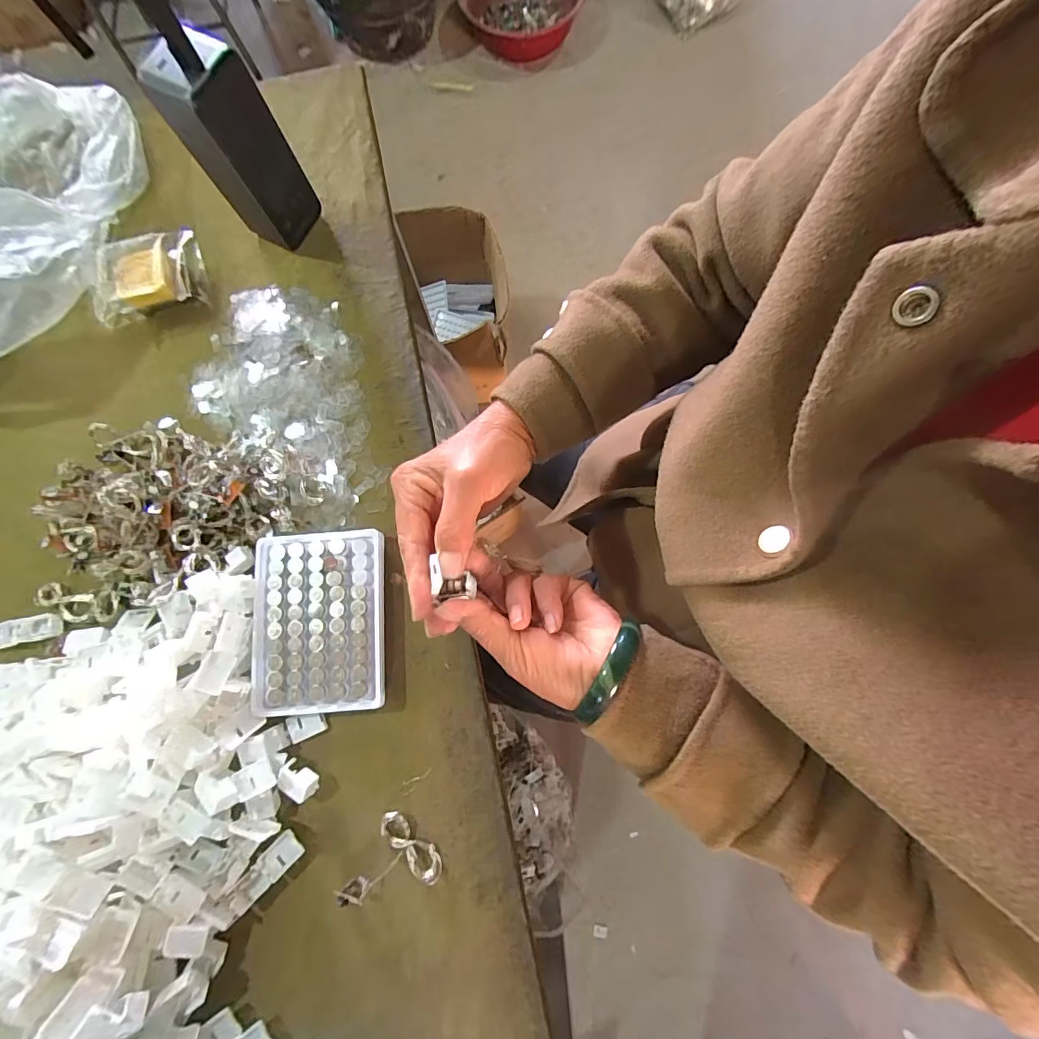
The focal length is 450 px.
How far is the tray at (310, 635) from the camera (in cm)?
33.7
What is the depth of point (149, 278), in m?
0.371
